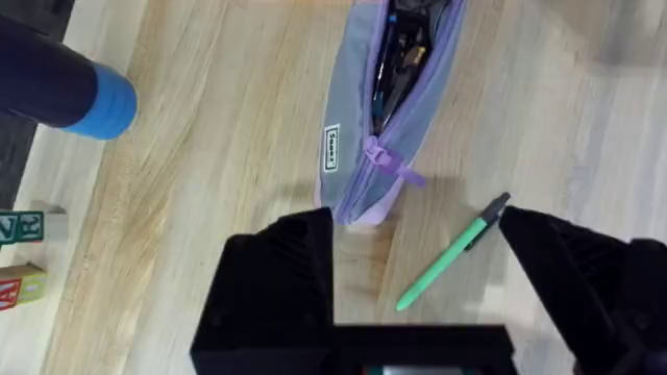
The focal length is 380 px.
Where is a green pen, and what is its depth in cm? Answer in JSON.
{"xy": [490, 217], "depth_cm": 34.5}
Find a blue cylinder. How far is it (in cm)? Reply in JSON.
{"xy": [60, 90], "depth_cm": 32.1}
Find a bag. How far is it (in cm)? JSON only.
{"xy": [367, 156], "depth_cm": 27.6}
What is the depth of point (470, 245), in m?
0.346
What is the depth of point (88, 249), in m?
0.402
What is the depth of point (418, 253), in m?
0.358
